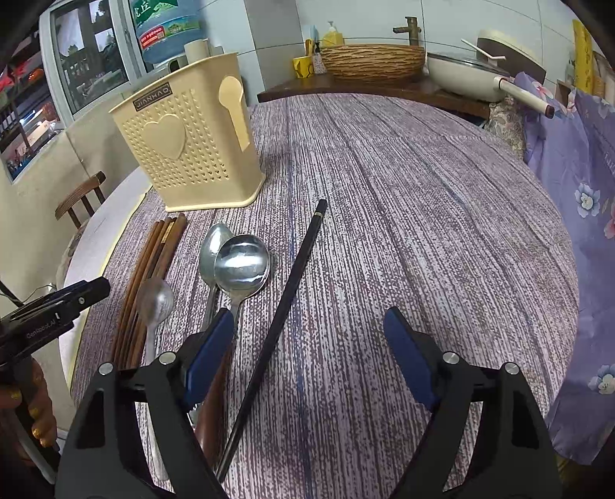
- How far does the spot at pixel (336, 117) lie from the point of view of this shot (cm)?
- That's 38.6 centimeters.
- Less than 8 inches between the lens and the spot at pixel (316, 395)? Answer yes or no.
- Yes.
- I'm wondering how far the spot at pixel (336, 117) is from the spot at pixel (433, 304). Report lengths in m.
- About 0.374 meters apart.
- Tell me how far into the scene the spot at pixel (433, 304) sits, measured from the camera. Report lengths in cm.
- Looks like 13.7 centimeters.
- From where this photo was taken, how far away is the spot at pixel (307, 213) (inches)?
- The spot at pixel (307, 213) sits about 8.5 inches away.
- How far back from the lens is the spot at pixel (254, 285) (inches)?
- The depth is 6.3 inches.
